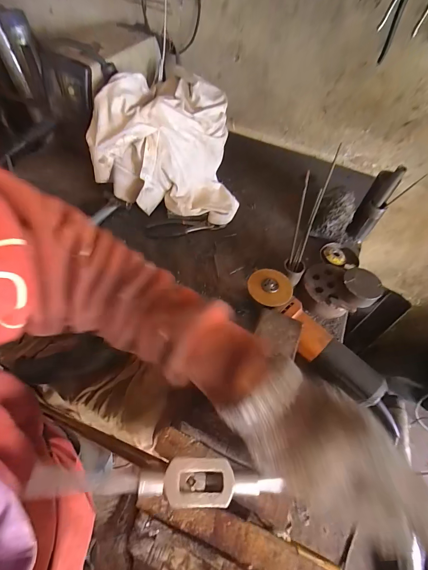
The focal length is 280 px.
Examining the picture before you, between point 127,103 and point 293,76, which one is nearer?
point 127,103

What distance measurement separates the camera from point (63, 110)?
0.64 meters

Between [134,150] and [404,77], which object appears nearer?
[134,150]

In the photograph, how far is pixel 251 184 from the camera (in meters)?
0.74

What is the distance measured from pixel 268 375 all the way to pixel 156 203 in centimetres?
54.0

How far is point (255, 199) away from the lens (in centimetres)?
72.7

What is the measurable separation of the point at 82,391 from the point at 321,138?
2.939ft

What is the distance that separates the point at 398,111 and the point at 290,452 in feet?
2.84

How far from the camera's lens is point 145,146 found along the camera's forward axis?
0.57 metres

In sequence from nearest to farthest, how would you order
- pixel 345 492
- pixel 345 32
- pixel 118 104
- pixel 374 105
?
pixel 345 492 → pixel 118 104 → pixel 345 32 → pixel 374 105

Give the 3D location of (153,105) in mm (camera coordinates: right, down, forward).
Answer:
(-122, -363, 574)

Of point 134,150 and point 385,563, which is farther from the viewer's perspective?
point 385,563

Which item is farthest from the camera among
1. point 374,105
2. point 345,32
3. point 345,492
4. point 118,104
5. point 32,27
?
point 32,27

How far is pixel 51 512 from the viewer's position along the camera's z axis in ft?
1.09

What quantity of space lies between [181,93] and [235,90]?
254mm

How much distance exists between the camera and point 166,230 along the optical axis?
0.67 meters

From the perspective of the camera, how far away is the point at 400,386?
1.26 meters

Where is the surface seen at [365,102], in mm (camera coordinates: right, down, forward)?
(387, -467, 727)

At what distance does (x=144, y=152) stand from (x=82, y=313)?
17.23 inches

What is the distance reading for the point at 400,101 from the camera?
693 millimetres

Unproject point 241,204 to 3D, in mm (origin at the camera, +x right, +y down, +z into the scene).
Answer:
(70, -206, 723)

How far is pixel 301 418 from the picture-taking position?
19.0 cm

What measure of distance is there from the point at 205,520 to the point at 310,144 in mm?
944
